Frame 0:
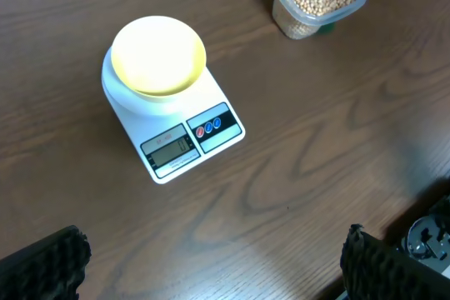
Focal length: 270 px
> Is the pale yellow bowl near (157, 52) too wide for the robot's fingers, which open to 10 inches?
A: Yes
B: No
B
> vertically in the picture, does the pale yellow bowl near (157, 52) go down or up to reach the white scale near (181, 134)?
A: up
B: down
B
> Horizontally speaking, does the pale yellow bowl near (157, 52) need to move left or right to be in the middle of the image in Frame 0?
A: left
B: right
B
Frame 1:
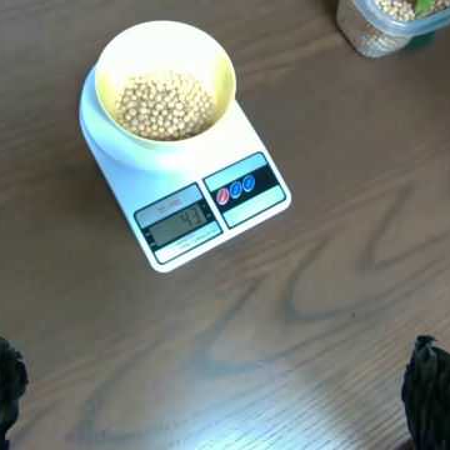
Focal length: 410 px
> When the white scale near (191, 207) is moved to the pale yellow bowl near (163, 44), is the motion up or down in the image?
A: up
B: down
A
